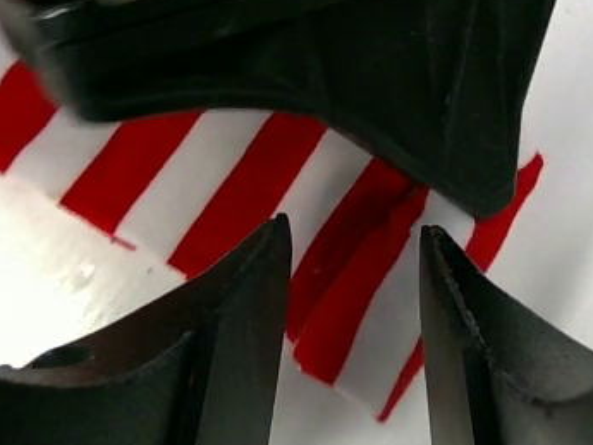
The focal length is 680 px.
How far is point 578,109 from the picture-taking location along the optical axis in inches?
8.13

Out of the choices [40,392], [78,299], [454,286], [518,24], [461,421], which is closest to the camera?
[40,392]

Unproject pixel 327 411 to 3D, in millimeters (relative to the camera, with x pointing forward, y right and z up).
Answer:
(194, 9, -52)

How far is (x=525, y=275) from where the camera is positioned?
201 mm

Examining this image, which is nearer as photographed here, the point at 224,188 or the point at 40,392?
the point at 40,392

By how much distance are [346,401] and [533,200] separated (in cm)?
8.3

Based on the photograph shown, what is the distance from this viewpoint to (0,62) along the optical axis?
0.194 meters

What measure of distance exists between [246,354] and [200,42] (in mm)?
47

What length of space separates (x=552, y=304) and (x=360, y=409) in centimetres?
6.6

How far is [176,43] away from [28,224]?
11.5 centimetres

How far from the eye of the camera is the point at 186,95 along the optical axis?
0.328 feet

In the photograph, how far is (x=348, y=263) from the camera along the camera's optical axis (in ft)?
0.644

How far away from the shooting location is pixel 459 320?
91 mm

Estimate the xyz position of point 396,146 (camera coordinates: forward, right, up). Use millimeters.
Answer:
(138, 21, 16)

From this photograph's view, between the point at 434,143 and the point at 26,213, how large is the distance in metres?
0.114

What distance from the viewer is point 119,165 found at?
0.194 metres

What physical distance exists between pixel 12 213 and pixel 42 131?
24 mm

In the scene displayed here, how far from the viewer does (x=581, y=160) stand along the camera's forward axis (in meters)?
0.205

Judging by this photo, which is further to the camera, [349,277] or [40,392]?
[349,277]

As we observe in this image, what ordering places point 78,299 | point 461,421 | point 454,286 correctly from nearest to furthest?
point 461,421 → point 454,286 → point 78,299

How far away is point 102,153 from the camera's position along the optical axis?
7.64 inches

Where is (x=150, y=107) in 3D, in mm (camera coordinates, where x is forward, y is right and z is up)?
(98, -21, 16)

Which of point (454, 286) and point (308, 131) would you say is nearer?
point (454, 286)
